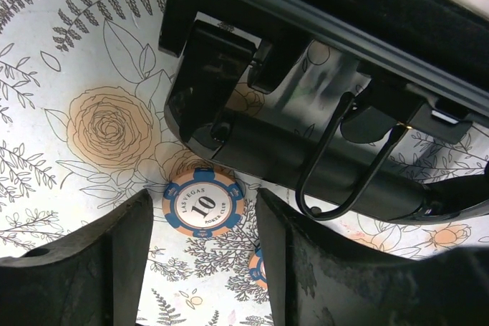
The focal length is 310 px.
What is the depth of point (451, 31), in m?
0.078
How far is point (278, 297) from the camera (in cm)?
10.3
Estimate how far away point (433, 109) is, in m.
0.081
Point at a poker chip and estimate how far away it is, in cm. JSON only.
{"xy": [203, 202], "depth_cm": 14.9}
